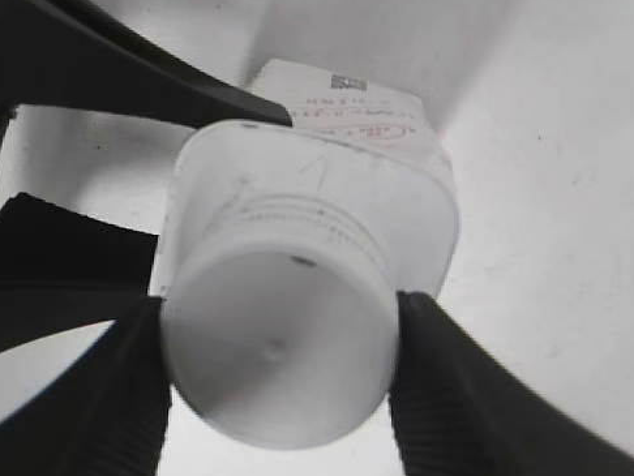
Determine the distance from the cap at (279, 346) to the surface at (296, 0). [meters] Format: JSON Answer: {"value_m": 0.127}
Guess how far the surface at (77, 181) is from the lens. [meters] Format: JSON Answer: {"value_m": 0.222}
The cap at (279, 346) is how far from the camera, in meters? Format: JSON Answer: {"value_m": 0.103}
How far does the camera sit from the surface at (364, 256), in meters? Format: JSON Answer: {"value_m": 0.103}
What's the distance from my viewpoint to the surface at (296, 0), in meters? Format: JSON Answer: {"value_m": 0.193}
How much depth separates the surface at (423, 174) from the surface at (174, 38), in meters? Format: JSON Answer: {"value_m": 0.080}
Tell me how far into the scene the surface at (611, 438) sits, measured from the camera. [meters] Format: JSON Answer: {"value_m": 0.242}
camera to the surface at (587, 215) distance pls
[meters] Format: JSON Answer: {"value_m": 0.210}
